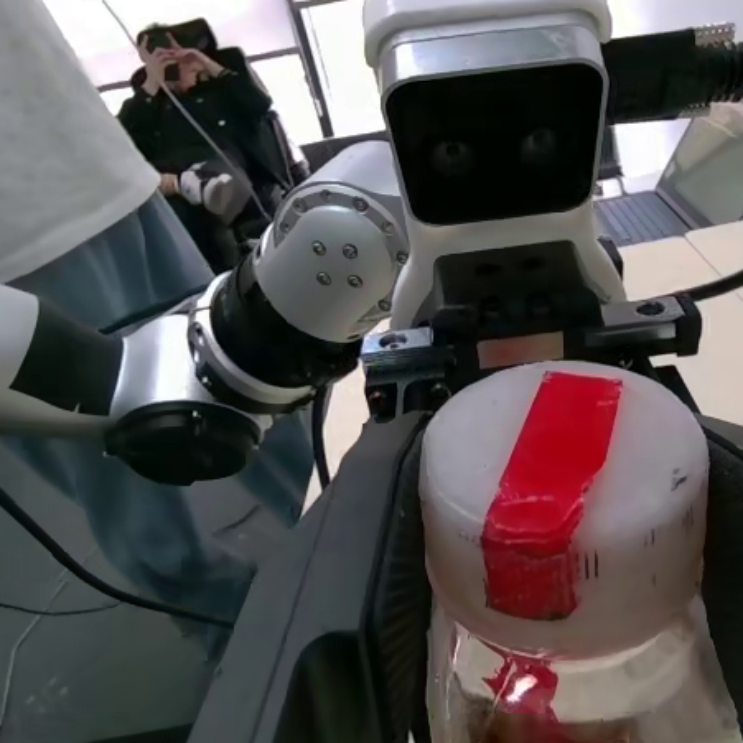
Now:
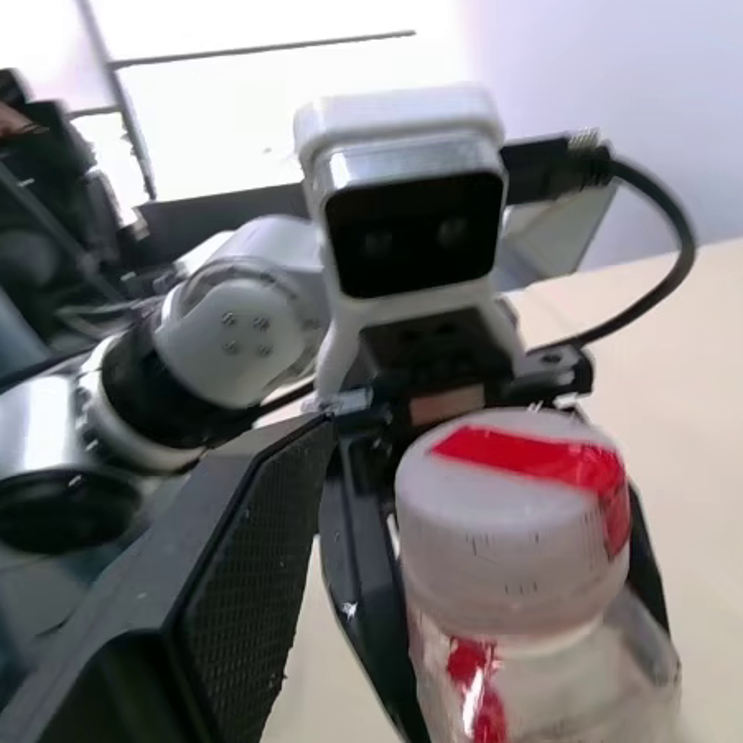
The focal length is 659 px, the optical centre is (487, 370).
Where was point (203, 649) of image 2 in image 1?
on the gripper
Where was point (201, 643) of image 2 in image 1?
on the gripper
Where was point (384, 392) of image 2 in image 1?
moved
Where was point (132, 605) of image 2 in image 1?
on the gripper
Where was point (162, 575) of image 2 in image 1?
on the gripper
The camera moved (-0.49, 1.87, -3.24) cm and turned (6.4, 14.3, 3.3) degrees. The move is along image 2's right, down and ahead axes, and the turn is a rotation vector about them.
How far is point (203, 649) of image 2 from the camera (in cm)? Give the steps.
Same point in image 1: it moves with the camera, so can't triangulate
Estimated depth ≈ 6.0 cm
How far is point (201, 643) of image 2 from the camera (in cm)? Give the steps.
Same point in image 1: it moves with the camera, so can't triangulate
Estimated depth ≈ 6.0 cm
